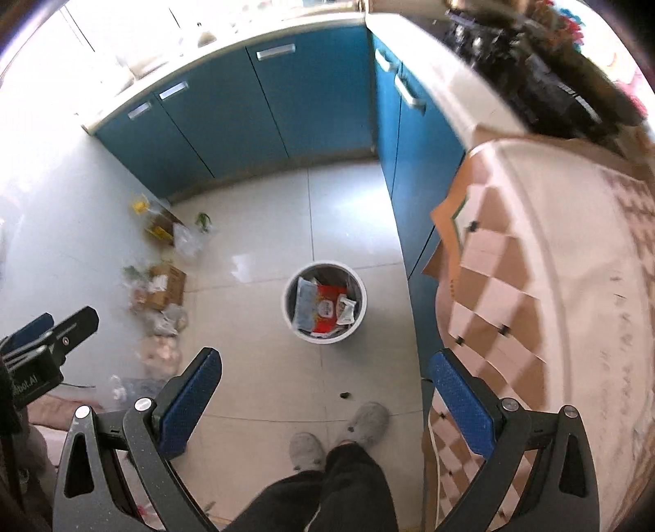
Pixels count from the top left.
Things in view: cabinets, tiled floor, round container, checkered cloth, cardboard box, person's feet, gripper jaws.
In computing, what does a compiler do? Translates source code into machine code
Depth to the peach-and-cream checkered cloth near (x=504, y=295), please. No need to be exact. Write numbers in words. twenty-two centimetres
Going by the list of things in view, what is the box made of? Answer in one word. Cardboard
does the camera sit more than 30 centimetres from pixel (x=261, y=88)
Reply YES or NO. YES
does pixel (x=205, y=208) sit closer to the lens than pixel (x=232, y=425) does
Reply YES or NO. NO
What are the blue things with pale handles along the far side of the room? Kitchen cabinets
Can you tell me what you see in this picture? I see a kitchen from above, with a bin on a tiled floor, cupboards, a checkered cloth on the right and the legs of someone standing at the bottom.
